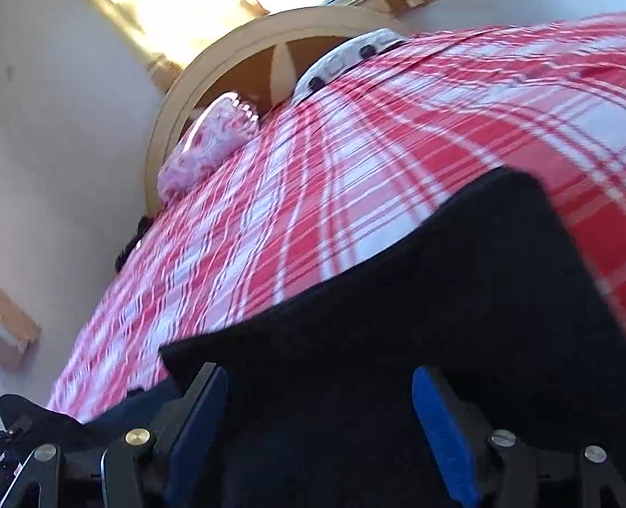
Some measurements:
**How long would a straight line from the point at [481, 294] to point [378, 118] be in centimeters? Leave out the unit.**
47.3

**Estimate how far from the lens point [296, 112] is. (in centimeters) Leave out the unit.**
119.5

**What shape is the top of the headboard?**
A rounded arch.

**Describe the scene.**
A tilted view shows a bed with a checked red and white cover, a rounded headboard and pillows at the far end. A black cloth lies across the near part of the bed, with gripper fingers at the bottom of the view. Bright light comes in at the top, beside a pale wall.

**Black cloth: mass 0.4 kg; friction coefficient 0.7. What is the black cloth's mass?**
0.4 kg

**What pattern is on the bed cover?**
It has a red and white plaid pattern.

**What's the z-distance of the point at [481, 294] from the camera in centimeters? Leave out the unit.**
12.5

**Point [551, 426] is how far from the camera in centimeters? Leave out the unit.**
8.6

